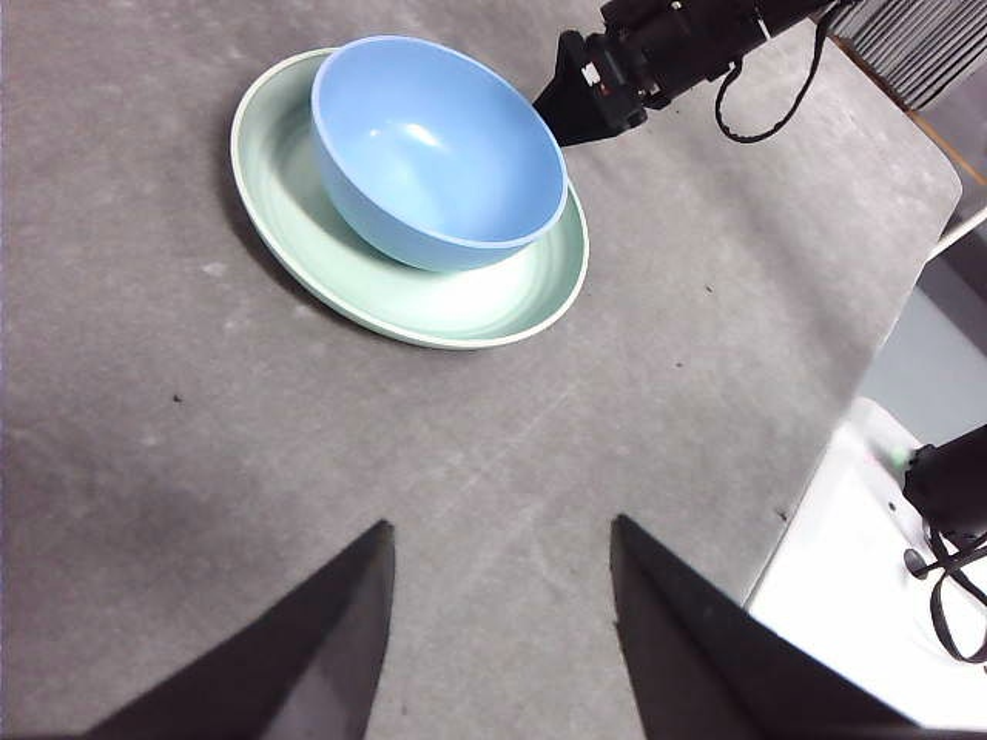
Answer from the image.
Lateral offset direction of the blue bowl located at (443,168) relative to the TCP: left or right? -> left
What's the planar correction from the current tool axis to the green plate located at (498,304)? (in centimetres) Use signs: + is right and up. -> [-0.5, -3.1]
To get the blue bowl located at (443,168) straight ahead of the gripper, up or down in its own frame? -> up
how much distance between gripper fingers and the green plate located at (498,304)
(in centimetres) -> 27.6
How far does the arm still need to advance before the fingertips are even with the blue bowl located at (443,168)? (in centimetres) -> 32.4
